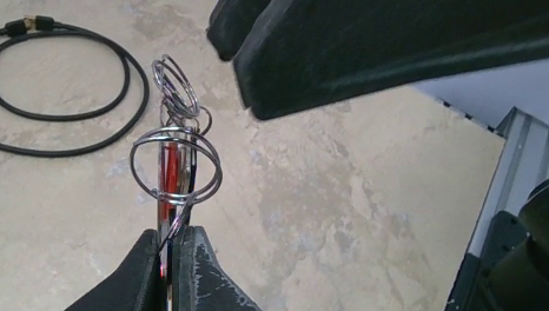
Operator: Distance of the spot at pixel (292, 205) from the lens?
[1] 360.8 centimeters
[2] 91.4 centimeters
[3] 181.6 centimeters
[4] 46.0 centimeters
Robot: [4]
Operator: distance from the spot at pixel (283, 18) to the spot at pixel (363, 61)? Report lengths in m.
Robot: 0.016 meters
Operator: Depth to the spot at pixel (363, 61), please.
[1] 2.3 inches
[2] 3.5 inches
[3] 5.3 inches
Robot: [2]
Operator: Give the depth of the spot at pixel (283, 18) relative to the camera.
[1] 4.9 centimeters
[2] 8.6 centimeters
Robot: [2]
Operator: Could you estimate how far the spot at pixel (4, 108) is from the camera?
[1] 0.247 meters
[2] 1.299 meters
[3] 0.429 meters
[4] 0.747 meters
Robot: [3]
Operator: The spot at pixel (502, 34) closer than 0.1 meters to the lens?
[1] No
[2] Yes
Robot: [2]
